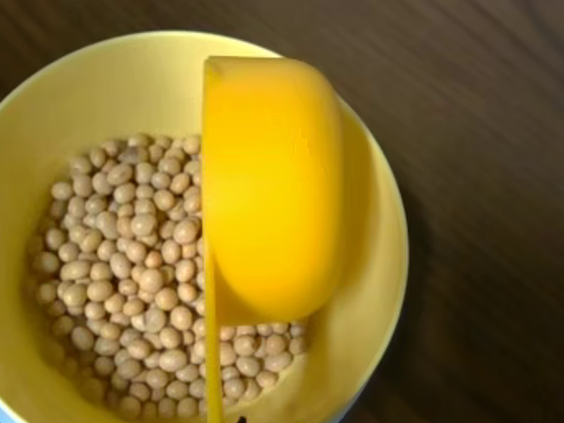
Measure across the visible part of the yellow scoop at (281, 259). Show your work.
True size ≈ 2.8 cm
Edge pixels: (206, 259), (339, 259)
Size in the image = 339 − 206 = 133 px
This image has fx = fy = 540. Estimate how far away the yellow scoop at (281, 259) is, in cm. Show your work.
Depth = focal length × true size ÷ size in the image = 540 × 2.8 ÷ 133 = 11.4 cm
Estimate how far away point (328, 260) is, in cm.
11.2
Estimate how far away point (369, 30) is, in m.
0.26
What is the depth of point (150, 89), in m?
0.16
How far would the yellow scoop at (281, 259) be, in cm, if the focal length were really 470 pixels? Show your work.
Depth = focal length × true size ÷ size in the image = 470 × 2.8 ÷ 133 = 9.9 cm
